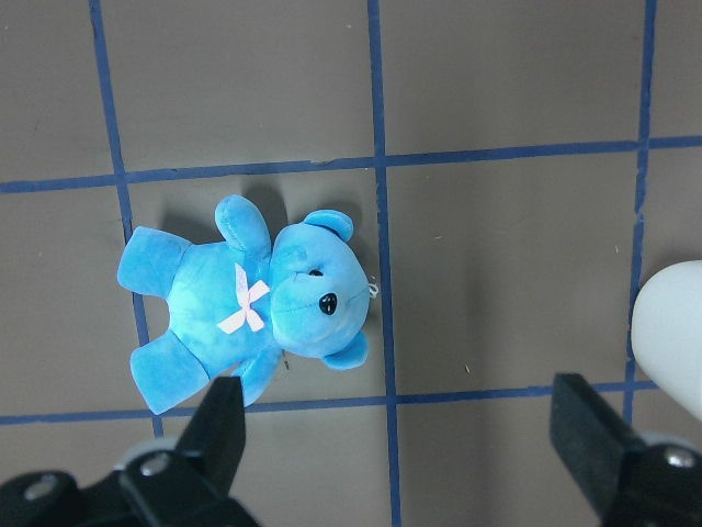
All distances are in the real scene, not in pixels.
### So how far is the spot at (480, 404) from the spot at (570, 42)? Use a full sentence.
The Euclidean distance from the spot at (480, 404) to the spot at (570, 42) measures 343 millimeters.

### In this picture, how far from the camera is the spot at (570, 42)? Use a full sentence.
The estimated depth of the spot at (570, 42) from the camera is 449 millimeters.

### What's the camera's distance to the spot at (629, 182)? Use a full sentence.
The estimated depth of the spot at (629, 182) from the camera is 467 millimeters.

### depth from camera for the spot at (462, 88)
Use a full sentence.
By my estimate, the spot at (462, 88) is 454 millimeters from the camera.

